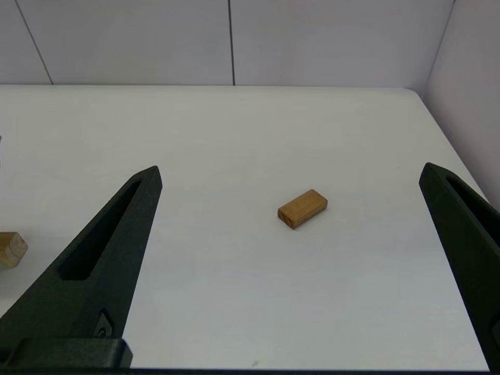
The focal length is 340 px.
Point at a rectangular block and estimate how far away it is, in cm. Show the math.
Pixel: (302, 208)
Endpoints: (296, 198), (309, 219)
Span in pixels = sqrt((309 - 296)^2 + (219 - 198)^2) = 25 px
Real span ≈ 3.3 cm
Depth = focal length * real span / span in pixels = 340 * 3.3 / 25 = 44.9 cm
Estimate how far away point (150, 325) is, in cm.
33.2
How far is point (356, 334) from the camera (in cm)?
32.3
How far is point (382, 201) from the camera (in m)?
0.46
